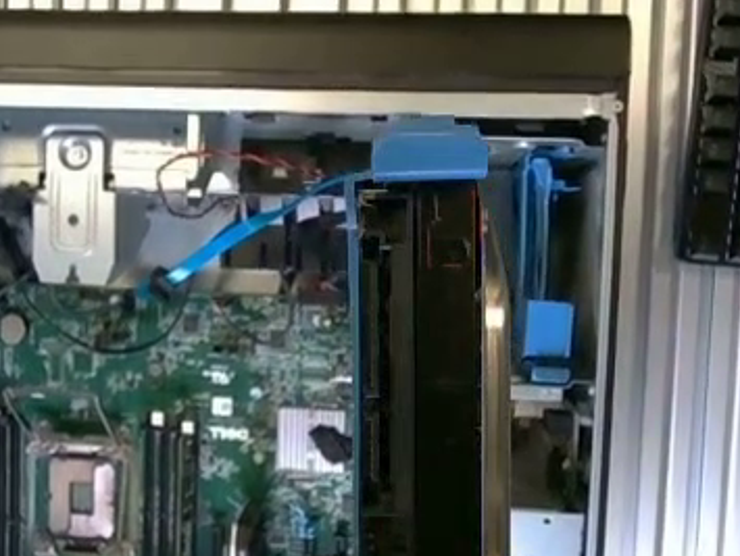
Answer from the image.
Question: Does the spot at pixel (722, 438) sit beyond the 39 cm mark from the camera?
Answer: yep

Question: What's the depth of the spot at pixel (203, 253) in this frame? (Unit: cm) Reply in plain English.
Answer: Close to 42.4 cm.

Question: Distance of the spot at pixel (207, 280) from the lens? (Unit: cm) Reply in plain English.
Answer: Somewhere near 54.4 cm.

Question: What's the range from the camera to the spot at pixel (315, 134)? (Unit: cm) Reply in plain English.
Answer: I'd estimate 44.0 cm.

